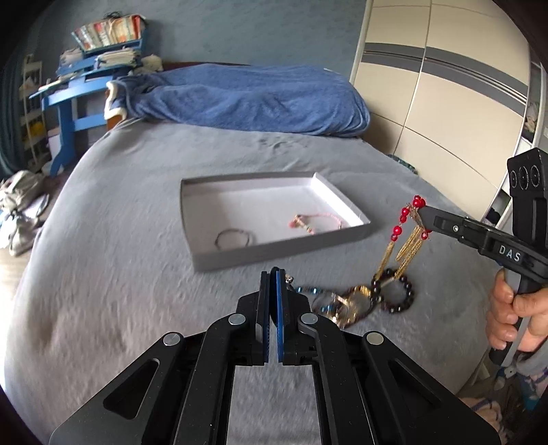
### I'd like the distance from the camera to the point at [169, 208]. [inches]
13.0 inches

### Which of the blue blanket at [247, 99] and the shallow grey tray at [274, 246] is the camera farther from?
the blue blanket

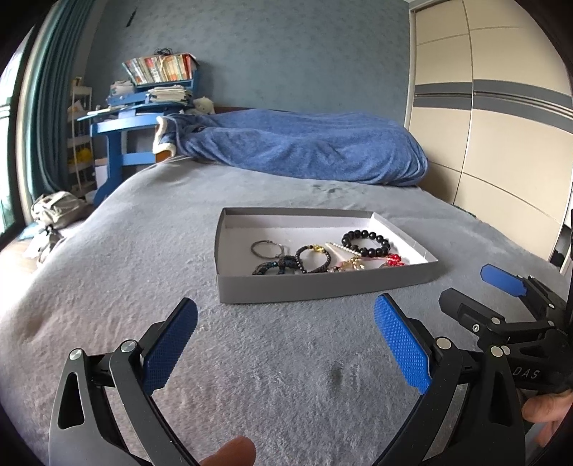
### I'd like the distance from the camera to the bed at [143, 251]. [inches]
10.2 inches

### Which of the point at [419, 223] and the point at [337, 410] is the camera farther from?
the point at [419, 223]

